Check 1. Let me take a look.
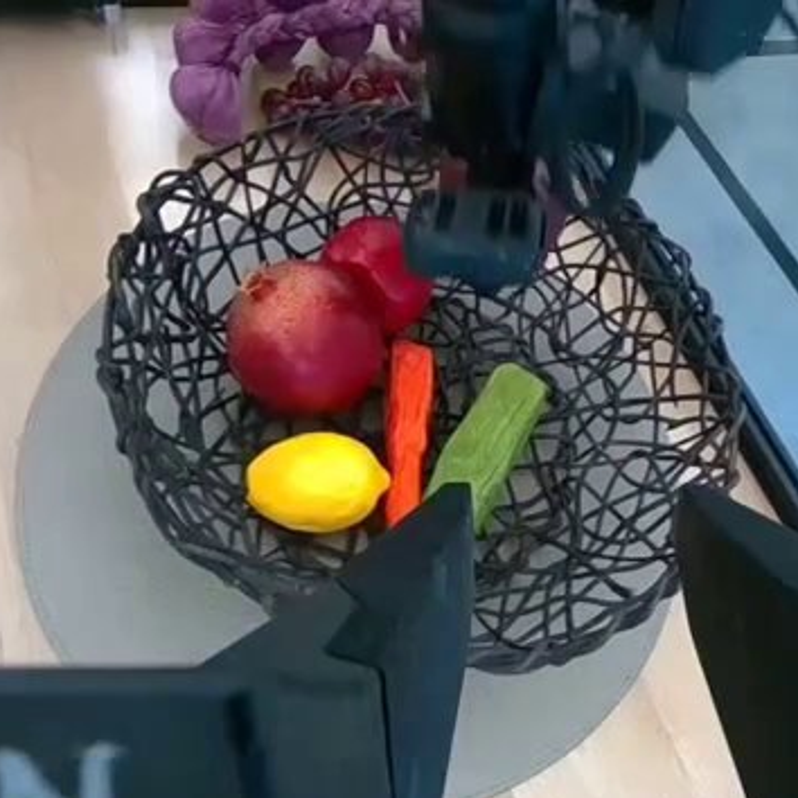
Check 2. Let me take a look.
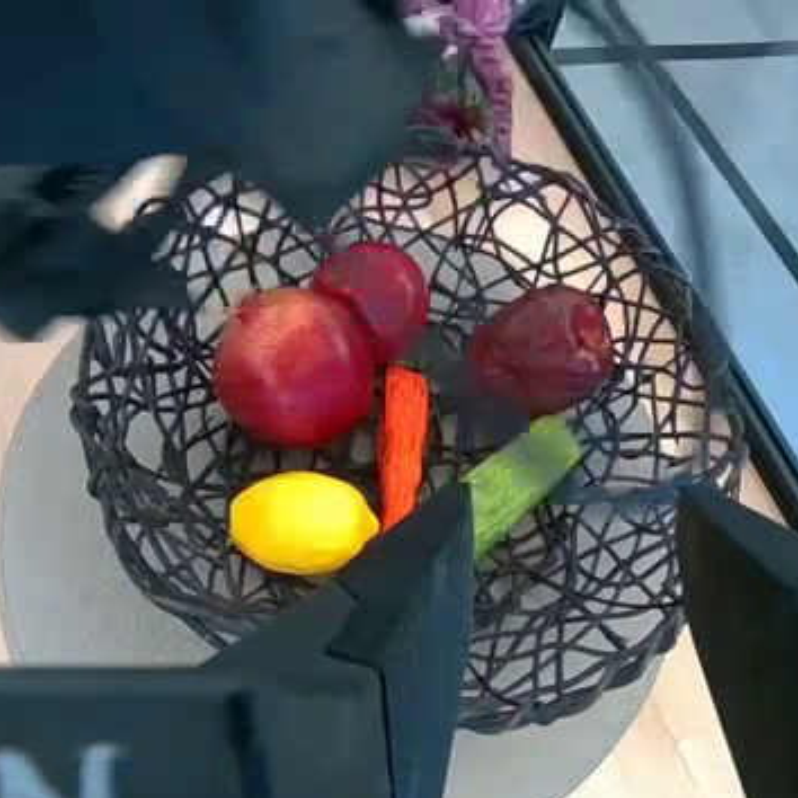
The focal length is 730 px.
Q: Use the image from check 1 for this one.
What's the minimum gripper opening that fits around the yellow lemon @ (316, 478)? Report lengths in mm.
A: 71
